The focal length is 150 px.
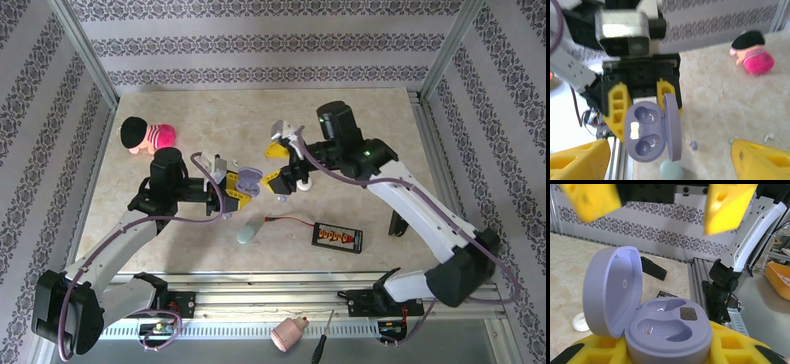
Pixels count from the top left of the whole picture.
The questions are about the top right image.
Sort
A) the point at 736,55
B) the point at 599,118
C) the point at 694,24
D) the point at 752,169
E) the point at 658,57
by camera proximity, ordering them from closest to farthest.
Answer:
the point at 752,169, the point at 658,57, the point at 599,118, the point at 736,55, the point at 694,24

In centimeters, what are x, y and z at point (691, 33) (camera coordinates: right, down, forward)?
(9.6, -26.5, 68.8)

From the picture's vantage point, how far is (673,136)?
11.5cm

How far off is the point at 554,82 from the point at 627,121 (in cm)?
75.2

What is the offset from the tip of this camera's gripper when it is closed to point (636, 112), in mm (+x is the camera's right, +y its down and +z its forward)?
(-36, -13, 54)

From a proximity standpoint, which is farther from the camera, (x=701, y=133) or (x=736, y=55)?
(x=736, y=55)

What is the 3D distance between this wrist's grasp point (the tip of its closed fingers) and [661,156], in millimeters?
335

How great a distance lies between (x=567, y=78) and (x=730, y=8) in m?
0.668

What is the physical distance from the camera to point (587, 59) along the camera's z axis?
0.716 metres

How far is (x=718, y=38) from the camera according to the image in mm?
721

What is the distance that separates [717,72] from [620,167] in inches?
17.94

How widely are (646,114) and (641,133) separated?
21mm

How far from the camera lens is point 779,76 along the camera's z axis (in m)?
0.500

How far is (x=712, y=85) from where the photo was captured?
20.64 inches

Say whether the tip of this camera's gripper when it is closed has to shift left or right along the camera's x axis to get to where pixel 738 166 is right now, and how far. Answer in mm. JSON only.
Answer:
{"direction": "right", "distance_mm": 39}

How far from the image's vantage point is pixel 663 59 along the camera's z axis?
0.187 metres

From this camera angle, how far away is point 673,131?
0.379ft

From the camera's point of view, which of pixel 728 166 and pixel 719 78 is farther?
pixel 719 78

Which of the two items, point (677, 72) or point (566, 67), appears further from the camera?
point (566, 67)

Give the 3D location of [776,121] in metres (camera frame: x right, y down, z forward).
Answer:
(0.292, 0.087, 0.400)

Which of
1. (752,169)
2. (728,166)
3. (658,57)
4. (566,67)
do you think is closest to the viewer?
(752,169)

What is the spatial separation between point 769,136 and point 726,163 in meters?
0.131

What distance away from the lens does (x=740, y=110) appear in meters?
0.441

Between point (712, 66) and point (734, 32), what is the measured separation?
25.8cm

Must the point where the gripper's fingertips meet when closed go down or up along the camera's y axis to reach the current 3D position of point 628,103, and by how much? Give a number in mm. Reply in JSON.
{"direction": "up", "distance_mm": 20}

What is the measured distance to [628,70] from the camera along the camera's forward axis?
0.602ft

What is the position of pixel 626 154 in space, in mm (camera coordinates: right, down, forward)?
(-127, 186, 422)
